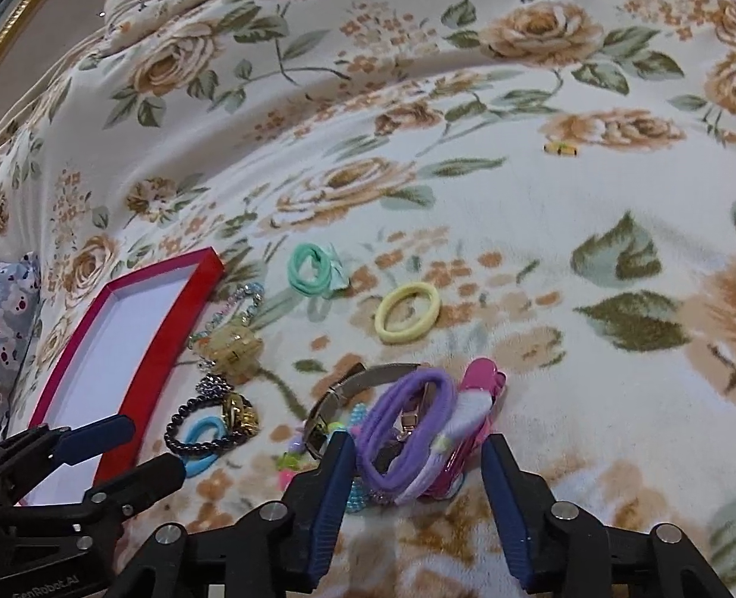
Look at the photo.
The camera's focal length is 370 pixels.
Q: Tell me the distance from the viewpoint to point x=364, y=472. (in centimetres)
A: 11.5 centimetres or so.
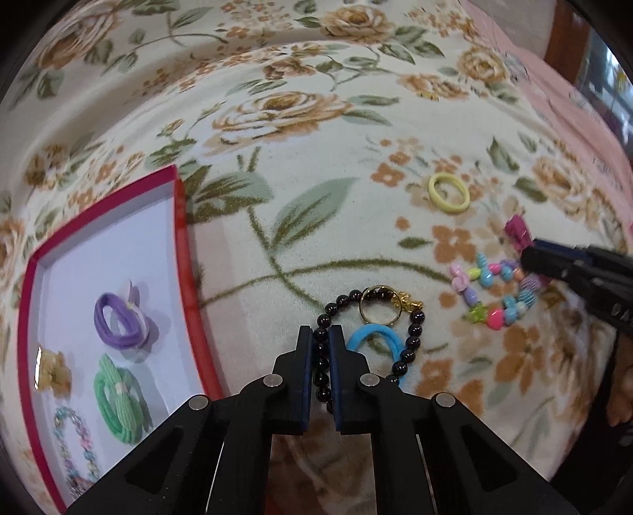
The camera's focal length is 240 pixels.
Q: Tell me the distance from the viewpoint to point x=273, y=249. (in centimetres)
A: 15.1 centimetres or so.
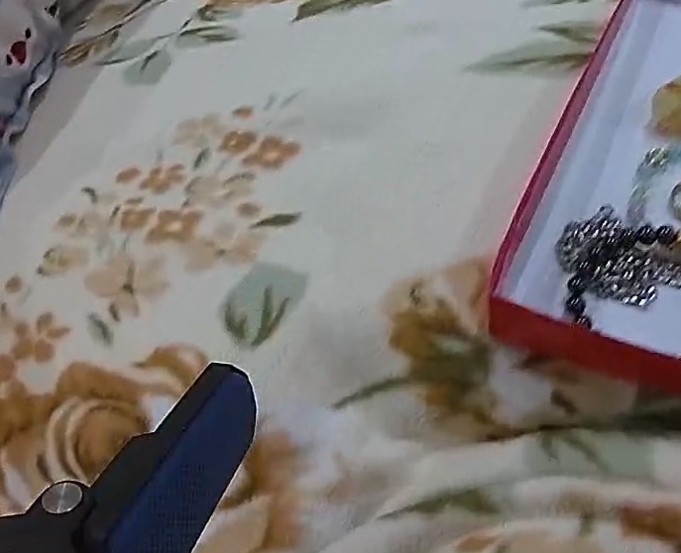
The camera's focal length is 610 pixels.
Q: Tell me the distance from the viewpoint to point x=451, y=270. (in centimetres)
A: 24.3 centimetres or so.
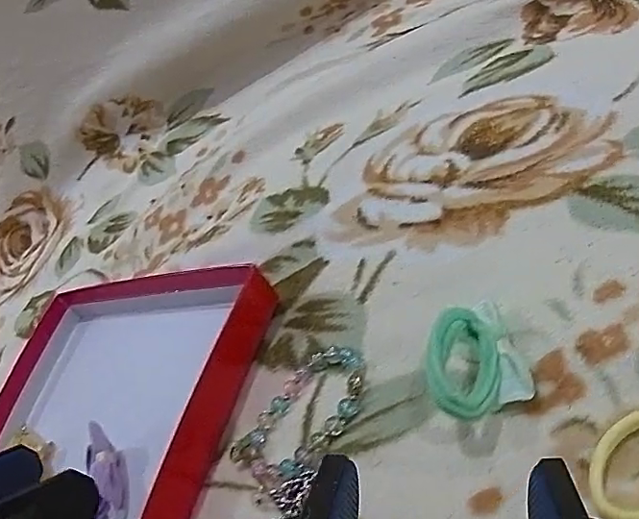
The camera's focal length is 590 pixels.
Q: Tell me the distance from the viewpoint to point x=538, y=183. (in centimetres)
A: 26.7 centimetres or so.
